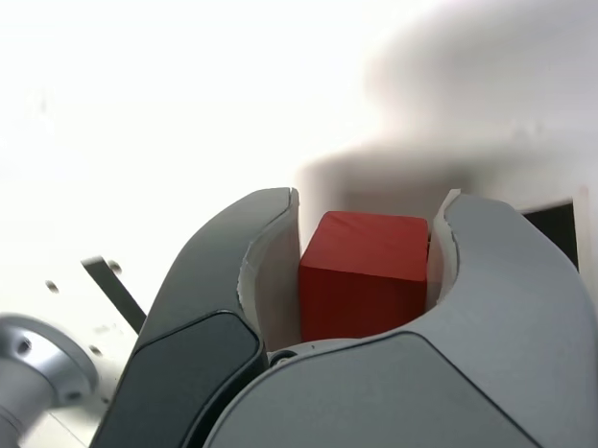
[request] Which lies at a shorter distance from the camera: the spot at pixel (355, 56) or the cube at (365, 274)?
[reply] the cube at (365, 274)
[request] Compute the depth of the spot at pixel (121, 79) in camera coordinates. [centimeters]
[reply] 18.4 centimeters
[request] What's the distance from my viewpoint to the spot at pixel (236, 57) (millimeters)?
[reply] 169 millimeters
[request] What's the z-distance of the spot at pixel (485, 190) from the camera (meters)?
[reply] 0.180 meters
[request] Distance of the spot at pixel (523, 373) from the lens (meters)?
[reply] 0.055 meters
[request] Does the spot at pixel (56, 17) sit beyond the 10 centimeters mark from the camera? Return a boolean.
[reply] true
